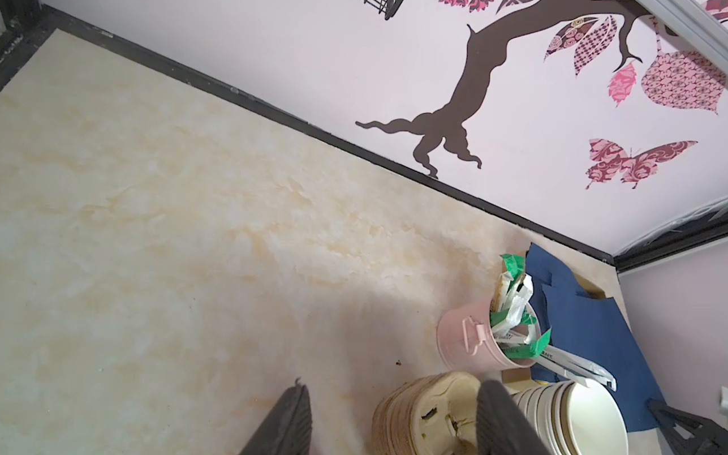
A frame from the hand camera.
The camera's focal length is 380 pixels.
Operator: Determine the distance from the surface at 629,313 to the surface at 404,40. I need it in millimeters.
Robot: 827 mm.
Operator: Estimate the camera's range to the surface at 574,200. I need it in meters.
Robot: 0.782 m.
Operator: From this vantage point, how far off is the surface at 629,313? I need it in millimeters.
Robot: 894 mm.
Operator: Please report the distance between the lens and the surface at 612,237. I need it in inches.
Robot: 35.1 in.
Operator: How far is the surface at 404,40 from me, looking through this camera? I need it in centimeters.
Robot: 50.4 cm.
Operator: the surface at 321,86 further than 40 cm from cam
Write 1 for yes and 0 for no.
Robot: 1
